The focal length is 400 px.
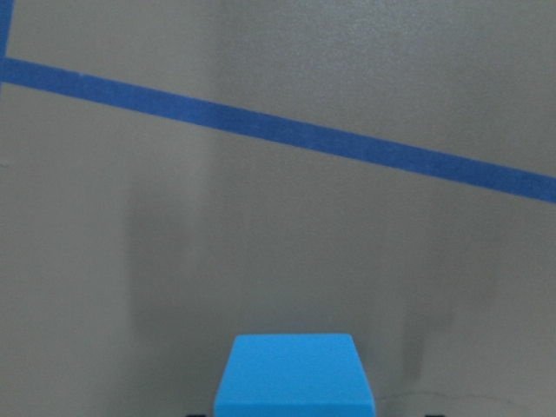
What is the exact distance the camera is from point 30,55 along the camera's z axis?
162mm

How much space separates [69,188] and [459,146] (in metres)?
0.160

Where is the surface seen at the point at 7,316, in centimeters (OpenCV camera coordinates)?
(-11.6, 4.7, 17.1)

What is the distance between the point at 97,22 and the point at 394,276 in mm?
158

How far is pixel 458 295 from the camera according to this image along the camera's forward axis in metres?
0.165

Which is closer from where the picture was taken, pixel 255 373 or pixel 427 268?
pixel 255 373

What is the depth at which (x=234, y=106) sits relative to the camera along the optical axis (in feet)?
0.530

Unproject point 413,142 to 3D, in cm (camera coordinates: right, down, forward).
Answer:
(5.4, -2.6, 16.0)

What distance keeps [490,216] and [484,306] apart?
3.7cm

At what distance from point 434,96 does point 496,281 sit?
7.9cm

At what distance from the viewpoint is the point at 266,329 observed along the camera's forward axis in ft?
0.552

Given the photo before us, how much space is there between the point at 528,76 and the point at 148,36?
15.1cm

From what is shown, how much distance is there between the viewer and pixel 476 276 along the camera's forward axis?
0.164 m

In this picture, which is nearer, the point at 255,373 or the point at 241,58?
the point at 255,373

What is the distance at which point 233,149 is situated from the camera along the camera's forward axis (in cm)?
16.3

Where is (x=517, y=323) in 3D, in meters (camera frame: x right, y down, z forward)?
(0.099, 0.048, 0.165)

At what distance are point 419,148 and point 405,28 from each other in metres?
0.047

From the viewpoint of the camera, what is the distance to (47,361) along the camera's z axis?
173 millimetres

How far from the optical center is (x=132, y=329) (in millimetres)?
170

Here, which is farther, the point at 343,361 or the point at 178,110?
the point at 178,110

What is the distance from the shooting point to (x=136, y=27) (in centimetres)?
16.0
